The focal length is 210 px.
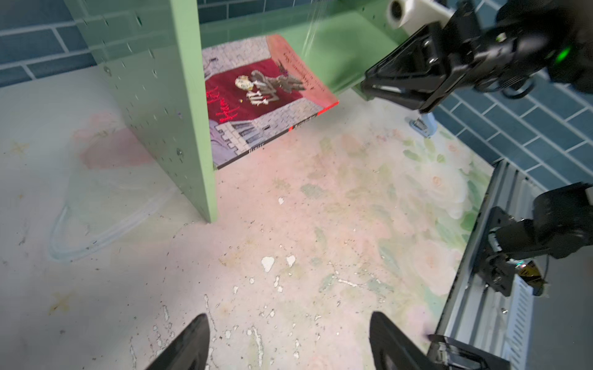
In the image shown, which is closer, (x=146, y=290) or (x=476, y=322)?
(x=146, y=290)

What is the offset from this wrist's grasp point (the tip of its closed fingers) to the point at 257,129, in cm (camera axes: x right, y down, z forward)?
(-3.4, -12.5, 13.4)

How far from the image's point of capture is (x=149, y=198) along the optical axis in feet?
0.987

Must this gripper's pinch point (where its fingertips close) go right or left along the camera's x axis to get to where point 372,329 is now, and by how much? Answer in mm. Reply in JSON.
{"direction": "right", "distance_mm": 37}

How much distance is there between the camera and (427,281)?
359 millimetres

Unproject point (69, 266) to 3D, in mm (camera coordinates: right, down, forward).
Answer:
(-258, 70, 244)

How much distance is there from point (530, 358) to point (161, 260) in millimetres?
595

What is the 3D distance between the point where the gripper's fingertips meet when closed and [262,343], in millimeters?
201

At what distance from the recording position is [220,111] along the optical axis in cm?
22.3

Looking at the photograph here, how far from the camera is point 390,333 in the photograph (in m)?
0.076

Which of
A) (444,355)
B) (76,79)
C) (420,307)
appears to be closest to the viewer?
(444,355)

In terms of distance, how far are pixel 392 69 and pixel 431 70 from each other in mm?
41

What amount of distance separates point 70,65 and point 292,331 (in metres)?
0.565

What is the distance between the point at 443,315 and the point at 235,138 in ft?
1.335

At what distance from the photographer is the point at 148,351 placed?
22.8 centimetres

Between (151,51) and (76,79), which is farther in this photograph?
(76,79)

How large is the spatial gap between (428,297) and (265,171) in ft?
1.119

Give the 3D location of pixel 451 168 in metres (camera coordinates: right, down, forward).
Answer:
(0.408, -0.079, 0.520)

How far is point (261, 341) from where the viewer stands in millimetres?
258

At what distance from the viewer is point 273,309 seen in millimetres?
278

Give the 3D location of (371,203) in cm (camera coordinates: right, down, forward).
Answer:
(16.0, 0.4, 40.2)

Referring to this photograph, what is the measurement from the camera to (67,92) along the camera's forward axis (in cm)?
34.2

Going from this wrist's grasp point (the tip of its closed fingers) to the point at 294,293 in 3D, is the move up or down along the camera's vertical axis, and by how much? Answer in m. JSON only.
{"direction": "down", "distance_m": 0.069}

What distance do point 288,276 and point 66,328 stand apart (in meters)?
0.251

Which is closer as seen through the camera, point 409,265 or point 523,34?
point 523,34

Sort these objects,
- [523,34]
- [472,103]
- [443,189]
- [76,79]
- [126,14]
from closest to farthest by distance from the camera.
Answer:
1. [126,14]
2. [523,34]
3. [76,79]
4. [443,189]
5. [472,103]

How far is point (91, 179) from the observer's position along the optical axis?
0.293 m
